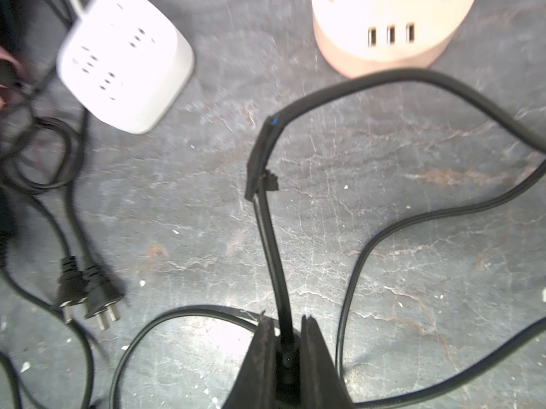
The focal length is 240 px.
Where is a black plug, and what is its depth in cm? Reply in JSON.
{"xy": [71, 295], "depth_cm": 20.3}
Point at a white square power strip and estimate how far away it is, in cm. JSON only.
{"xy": [126, 56], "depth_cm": 19.8}
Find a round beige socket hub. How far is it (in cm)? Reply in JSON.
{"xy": [384, 23], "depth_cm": 16.2}
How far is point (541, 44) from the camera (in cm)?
16.8
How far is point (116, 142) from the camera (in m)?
0.230
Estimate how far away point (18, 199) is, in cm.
24.6
